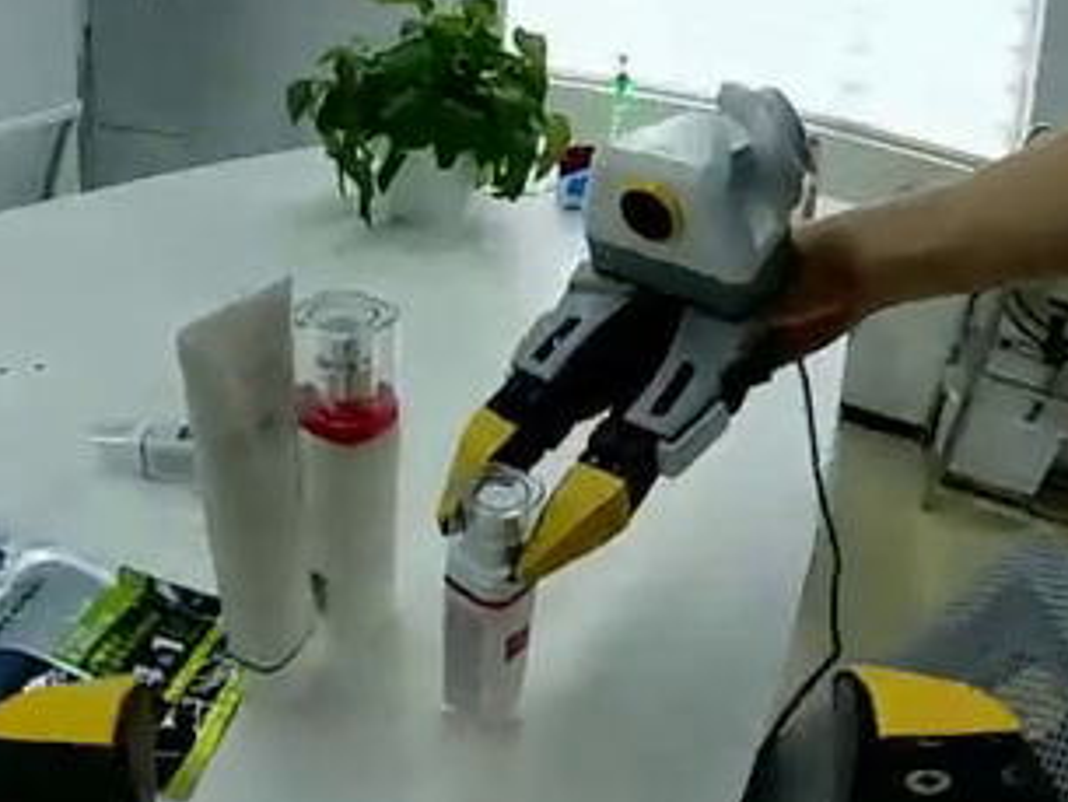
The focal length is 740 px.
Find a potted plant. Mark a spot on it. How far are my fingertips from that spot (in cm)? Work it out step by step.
Where the fingertips would meet: pixel (469, 631), depth: about 12.4 cm
Potted plant: pixel (442, 103), depth: about 90.5 cm
Forward = object depth - fingertip depth = 90.5 - 12.4 = 78.1 cm
Right of the fingertips: about -4.9 cm
Down from the fingertips: about -36.0 cm
Distance = sqrt(forward^2 + right^2 + down^2) = sqrt(78.1^2 + (-4.9)^2 + (-36.0)^2) = 86.1 cm
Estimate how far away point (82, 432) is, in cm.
47.9
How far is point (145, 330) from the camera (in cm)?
64.8
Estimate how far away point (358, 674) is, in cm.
32.2
